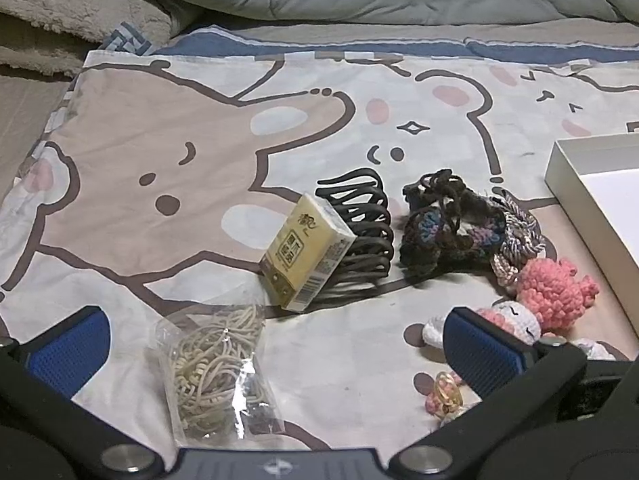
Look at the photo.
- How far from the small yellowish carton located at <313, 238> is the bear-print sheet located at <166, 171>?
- 0.223 metres
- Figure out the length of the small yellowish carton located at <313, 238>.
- 0.080 metres
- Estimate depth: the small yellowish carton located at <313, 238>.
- 0.365 metres
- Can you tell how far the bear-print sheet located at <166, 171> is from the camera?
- 0.527 metres
